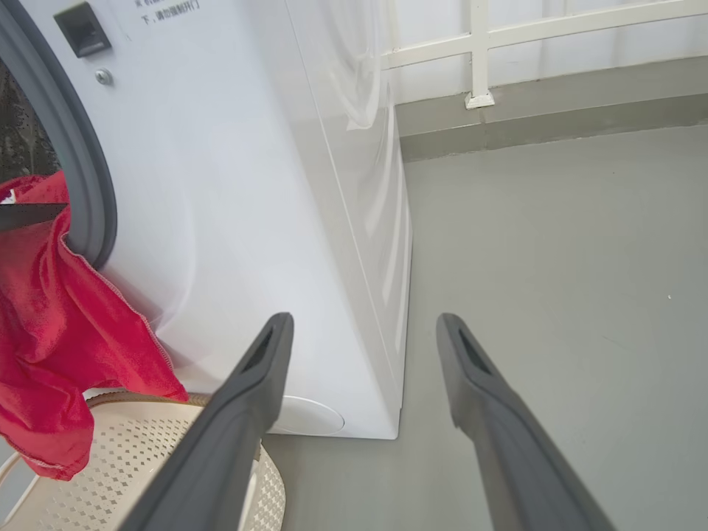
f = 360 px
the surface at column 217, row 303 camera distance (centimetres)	29.3
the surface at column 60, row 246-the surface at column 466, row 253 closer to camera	surface at column 60, row 246
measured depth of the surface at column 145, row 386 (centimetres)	34.0
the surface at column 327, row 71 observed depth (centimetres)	26.1
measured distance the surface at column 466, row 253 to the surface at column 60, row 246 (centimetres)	60.9
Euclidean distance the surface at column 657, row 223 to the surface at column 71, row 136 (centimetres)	82.3
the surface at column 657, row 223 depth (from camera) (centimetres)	63.6
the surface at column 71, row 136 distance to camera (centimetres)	23.2
